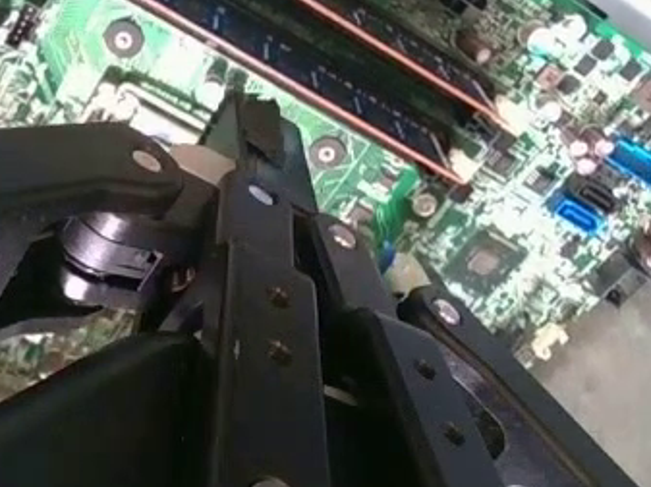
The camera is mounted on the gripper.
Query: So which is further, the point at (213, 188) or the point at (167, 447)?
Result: Looks like the point at (213, 188).
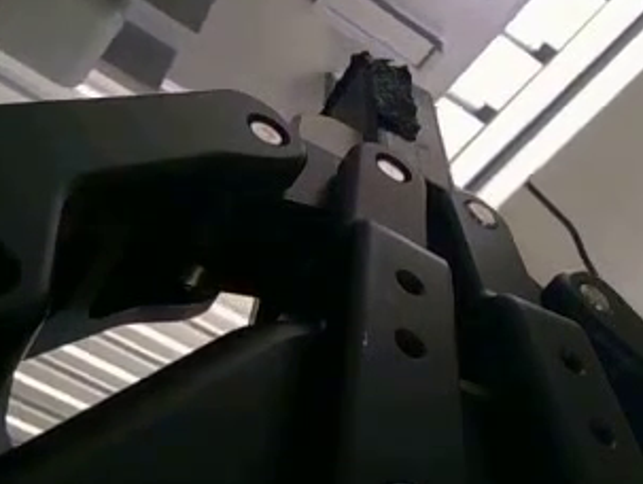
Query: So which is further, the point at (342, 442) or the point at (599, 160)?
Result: Looks like the point at (599, 160).
